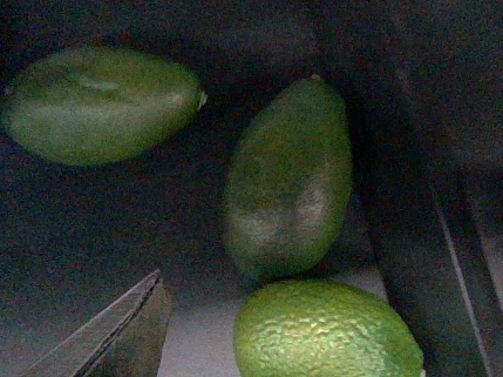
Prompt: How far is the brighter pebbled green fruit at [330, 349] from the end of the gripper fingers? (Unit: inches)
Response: I'd put it at 3.5 inches.

